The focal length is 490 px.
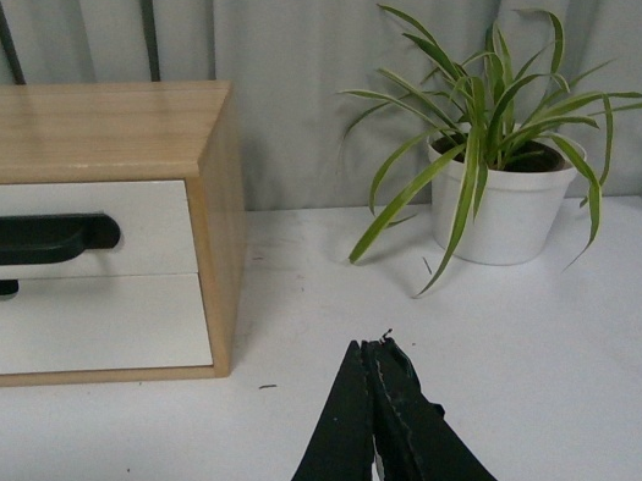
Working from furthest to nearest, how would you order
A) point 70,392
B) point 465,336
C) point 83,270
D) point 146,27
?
point 146,27 → point 465,336 → point 70,392 → point 83,270

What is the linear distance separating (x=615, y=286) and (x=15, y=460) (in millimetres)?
609

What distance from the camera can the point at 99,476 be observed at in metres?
0.351

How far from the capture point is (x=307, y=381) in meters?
0.433

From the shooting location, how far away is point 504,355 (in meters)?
0.463

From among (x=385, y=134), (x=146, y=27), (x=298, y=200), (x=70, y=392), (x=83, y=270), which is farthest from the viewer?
(x=298, y=200)

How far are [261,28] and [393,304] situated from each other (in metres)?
0.355

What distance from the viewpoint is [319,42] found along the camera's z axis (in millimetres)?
586

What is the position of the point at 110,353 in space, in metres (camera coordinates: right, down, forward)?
(-0.179, 0.096, 0.407)

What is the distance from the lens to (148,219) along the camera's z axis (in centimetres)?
34.4

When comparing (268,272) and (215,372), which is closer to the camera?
(215,372)

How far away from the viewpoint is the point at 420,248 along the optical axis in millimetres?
627

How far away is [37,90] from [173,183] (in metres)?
0.300

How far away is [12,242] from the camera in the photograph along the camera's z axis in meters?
0.320

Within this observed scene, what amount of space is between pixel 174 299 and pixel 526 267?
41.6cm

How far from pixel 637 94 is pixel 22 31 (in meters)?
0.721

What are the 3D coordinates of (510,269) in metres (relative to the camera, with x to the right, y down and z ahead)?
(0.225, 0.034, 0.585)

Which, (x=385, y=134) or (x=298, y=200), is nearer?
(x=385, y=134)

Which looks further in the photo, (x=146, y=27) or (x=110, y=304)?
(x=146, y=27)

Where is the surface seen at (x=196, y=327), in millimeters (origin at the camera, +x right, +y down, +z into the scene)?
(-103, 72, 399)

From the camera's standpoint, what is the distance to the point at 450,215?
58.1cm

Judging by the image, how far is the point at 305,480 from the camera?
0.213ft

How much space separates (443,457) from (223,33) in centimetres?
57.9
